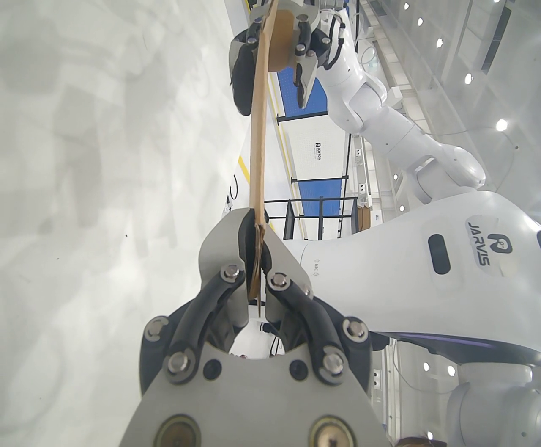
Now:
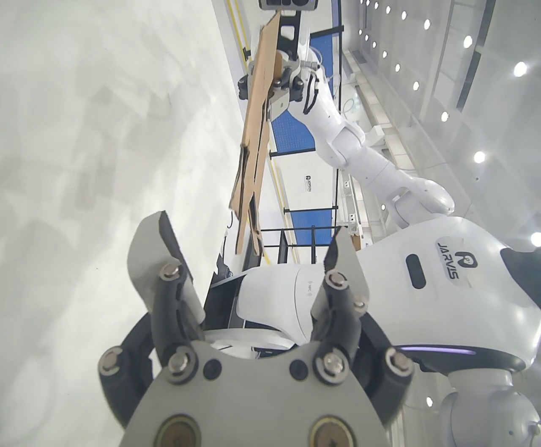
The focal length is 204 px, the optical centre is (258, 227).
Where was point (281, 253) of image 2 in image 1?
[288, 225]
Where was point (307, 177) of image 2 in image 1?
[317, 144]
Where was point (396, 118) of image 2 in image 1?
[416, 79]
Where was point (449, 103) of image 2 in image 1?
[474, 63]
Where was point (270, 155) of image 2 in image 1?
[278, 119]
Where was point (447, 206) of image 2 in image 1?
[477, 179]
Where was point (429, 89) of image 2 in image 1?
[453, 47]
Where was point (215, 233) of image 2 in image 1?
[212, 206]
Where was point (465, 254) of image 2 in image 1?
[499, 236]
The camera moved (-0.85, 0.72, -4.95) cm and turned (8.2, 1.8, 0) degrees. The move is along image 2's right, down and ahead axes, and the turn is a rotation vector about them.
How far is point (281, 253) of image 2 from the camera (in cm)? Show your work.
Match in image 1: (288, 225)
Lens distortion: small
Without the rotation = (288, 225) rotated by (-8.2, -1.8, 0) degrees = (282, 254)
Shift in x = 282 - 281 = 1 px, too small to triangulate
Depth ≈ 223.5 cm
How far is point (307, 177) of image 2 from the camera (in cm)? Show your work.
Match in image 1: (317, 144)
Lens distortion: small
Without the rotation = (317, 144) rotated by (-8.2, -1.8, 0) degrees = (308, 177)
Shift in x = 308 - 307 = 1 px, too small to triangulate
Depth ≈ 369.1 cm
